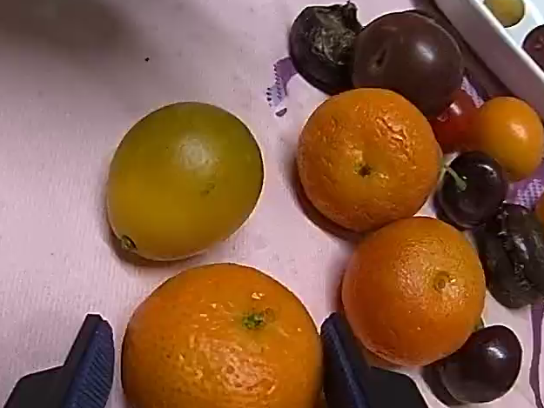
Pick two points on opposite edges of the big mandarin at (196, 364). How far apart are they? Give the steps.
Actual span ≈ 4.2 cm
Edge pixels: (122, 364), (322, 364)
Span in the image = 322 - 122 = 200 px
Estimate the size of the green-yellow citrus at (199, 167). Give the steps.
Actual span ≈ 4.1 cm
Edge pixels: (108, 223), (253, 136)
Span in the image = sqrt((253 - 108)^2 + (223 - 136)^2) = 169 px
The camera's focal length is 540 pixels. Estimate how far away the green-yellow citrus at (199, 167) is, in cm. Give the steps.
Distance from the camera = focal length * actual span / span in the image = 540 * 4.1 / 169 = 13.1 cm
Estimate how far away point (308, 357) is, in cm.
10.6
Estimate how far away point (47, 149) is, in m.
0.142
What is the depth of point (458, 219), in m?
0.189
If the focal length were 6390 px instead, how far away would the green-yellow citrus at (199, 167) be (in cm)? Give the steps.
Distance from the camera = focal length * actual span / span in the image = 6390 * 4.1 / 169 = 155.0 cm
